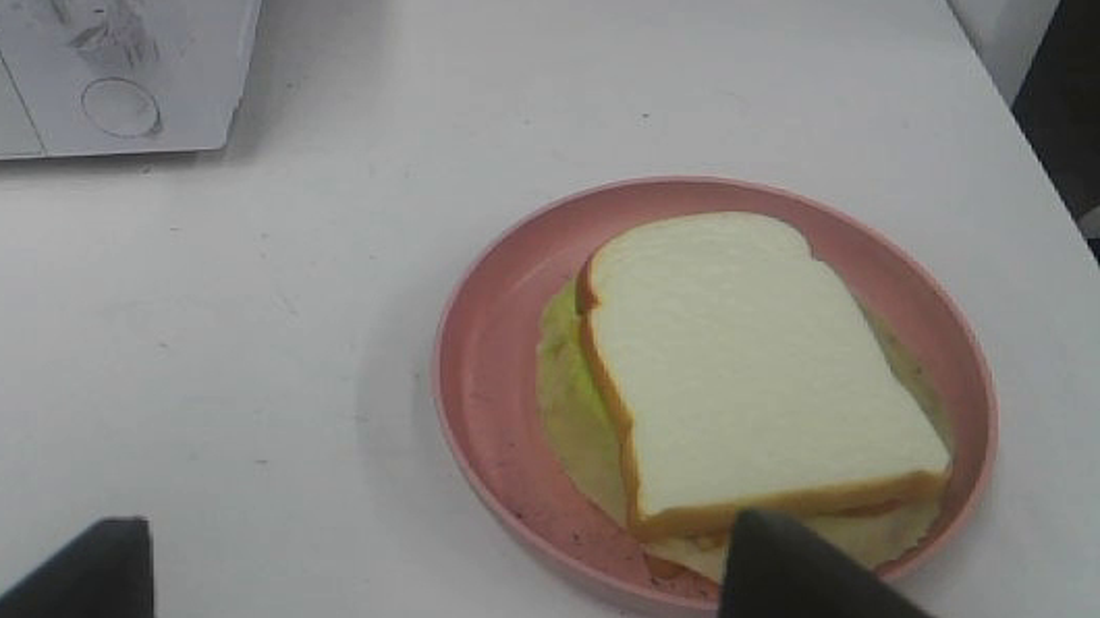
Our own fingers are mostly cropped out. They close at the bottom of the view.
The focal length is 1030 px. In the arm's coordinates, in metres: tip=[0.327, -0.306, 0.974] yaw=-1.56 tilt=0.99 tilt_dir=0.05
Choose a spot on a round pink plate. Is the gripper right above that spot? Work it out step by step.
Round pink plate: at (488, 363)
Spot straight below the gripper: below the picture
Gap right in the picture ≈ 0.015 m
Gap up in the picture ≈ 0.199 m
Picture right, in the arm's axes = (cos(yaw), sin(yaw)) = (cos(-1.56), sin(-1.56)) = (0.011, -1.000)
Picture up, in the arm's axes = (-sin(yaw), cos(yaw)) = (1.000, 0.011)
Move = gap right * picture right + gap up * picture up = 0.015 * (0.011, -1.000) + 0.199 * (1.000, 0.011) = (0.199, -0.013) m
Goal = tip + move = (0.327, -0.306) + (0.199, -0.013) = (0.526, -0.319) m
Length of the move = sqrt(0.199^2 + (-0.013)^2) = 0.199 m
Lined up (within 0.02 m)? 0.199 >= 0.02, so no
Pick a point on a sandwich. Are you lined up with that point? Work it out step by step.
Sandwich: at (746, 368)
Spot straight below the gripper: below the picture
Gap right in the picture ≈ 0.107 m
Gap up in the picture ≈ 0.162 m
Picture right, in the arm's axes = (cos(yaw), sin(yaw)) = (cos(-1.56), sin(-1.56)) = (0.011, -1.000)
Picture up, in the arm's axes = (-sin(yaw), cos(yaw)) = (1.000, 0.011)
Move = gap right * picture right + gap up * picture up = 0.107 * (0.011, -1.000) + 0.162 * (1.000, 0.011) = (0.163, -0.105) m
Goal = tip + move = (0.327, -0.306) + (0.163, -0.105) = (0.490, -0.411) m
Length of the move = sqrt(0.163^2 + (-0.105)^2) = 0.194 m
Lined up (within 0.02 m)? 0.194 >= 0.02, so no
